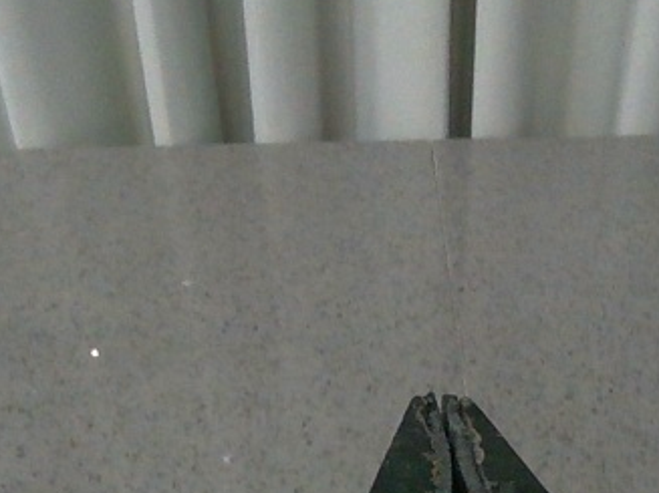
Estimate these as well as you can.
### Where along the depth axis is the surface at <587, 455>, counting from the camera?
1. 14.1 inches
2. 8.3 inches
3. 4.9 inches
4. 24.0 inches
1

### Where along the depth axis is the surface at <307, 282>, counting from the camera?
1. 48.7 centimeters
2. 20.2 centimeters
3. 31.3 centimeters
1

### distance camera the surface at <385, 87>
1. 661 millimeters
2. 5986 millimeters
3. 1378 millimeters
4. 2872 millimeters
1

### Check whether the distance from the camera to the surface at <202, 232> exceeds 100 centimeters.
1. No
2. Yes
1

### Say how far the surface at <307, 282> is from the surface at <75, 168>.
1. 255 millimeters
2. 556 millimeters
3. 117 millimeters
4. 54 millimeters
1

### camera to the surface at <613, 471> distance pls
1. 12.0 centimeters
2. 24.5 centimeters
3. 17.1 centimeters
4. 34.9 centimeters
4

